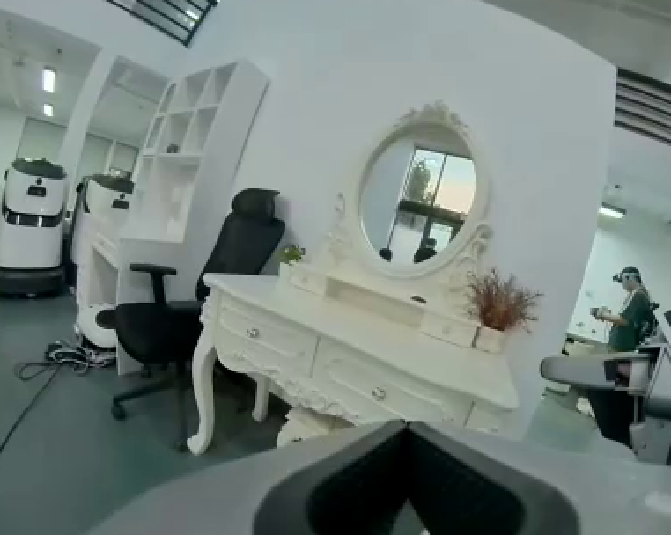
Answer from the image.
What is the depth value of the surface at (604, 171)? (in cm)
60.4 centimeters from the camera.

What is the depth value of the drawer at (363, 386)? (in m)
Close to 0.578 meters.

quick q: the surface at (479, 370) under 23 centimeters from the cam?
no

